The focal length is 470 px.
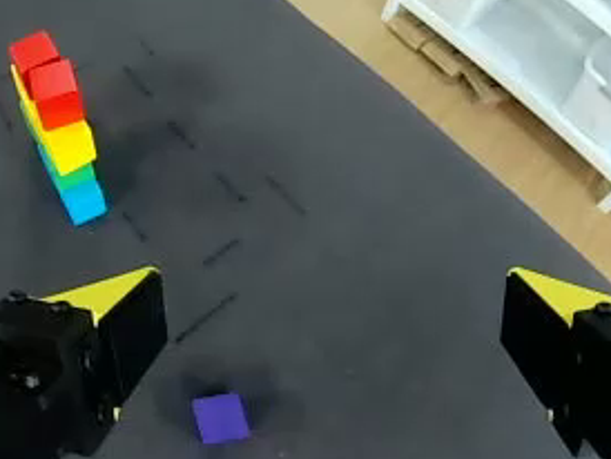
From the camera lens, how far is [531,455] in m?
0.324

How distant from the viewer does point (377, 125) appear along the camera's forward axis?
17.78 inches

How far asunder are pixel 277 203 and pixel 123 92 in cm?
18.0

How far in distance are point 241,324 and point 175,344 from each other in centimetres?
5.1

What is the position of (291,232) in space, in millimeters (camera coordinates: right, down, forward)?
(-12, 3, 381)

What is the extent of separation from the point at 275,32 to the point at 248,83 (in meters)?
0.087

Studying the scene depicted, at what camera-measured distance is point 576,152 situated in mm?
1560

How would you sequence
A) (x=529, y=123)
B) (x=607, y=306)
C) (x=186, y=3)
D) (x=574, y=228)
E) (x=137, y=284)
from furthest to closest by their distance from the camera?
(x=529, y=123) → (x=574, y=228) → (x=186, y=3) → (x=137, y=284) → (x=607, y=306)

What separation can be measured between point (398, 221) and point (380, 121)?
113 mm

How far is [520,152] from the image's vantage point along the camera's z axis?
4.942ft

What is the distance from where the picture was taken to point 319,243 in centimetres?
38.2

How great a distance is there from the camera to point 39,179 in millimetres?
349

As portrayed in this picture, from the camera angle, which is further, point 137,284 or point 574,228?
point 574,228

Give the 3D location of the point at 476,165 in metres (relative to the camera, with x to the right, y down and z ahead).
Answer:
(0.173, -0.060, 0.455)

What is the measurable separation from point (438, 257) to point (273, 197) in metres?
0.149

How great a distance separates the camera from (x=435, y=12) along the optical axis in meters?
1.530

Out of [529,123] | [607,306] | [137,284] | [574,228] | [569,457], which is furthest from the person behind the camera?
[529,123]

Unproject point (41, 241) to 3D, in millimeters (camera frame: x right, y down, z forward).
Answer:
(-204, 21, 328)

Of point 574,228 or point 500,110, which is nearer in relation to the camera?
point 574,228

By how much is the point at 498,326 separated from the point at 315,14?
5.033 ft

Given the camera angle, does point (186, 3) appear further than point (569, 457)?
Yes

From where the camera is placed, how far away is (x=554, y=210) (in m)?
1.418

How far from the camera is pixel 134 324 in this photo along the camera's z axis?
0.106m
